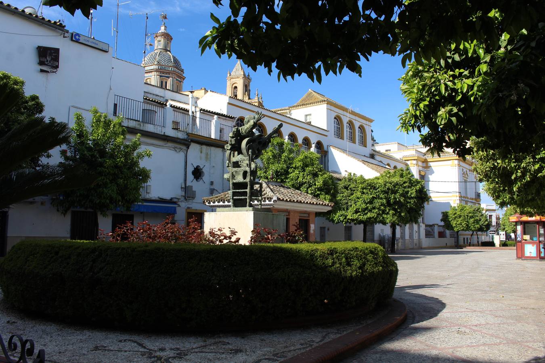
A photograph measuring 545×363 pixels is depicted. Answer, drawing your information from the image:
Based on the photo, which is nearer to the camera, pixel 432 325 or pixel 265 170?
pixel 432 325

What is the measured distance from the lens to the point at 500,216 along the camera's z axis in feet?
210

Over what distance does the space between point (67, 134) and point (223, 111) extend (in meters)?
21.4

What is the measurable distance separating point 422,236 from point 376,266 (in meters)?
40.7

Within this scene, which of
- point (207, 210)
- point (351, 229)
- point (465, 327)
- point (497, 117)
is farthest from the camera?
point (351, 229)

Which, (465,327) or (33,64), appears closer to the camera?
(465,327)

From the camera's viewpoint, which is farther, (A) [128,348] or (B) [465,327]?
(B) [465,327]

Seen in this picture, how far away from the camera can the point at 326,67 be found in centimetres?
419

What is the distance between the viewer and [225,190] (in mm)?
23062

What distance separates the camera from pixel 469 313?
7.57 metres

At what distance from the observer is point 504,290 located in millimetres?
10812

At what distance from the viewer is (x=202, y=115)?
76.2 feet

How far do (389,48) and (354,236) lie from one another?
2948 centimetres

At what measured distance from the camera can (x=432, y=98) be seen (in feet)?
23.2

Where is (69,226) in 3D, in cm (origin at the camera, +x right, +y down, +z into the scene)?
(-792, 174, 1656)

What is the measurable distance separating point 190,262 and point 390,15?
3653 mm

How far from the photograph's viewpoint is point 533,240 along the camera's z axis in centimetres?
2342

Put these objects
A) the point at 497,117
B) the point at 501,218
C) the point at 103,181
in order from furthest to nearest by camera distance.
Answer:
the point at 501,218 > the point at 103,181 > the point at 497,117

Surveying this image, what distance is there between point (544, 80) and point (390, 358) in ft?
11.4

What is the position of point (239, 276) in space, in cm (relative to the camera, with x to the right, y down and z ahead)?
(-42, 120, 537)

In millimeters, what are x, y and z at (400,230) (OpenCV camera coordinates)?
(11623, 4411, 38562)

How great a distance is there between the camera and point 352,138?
1495 inches

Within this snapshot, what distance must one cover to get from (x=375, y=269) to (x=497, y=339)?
1869 millimetres
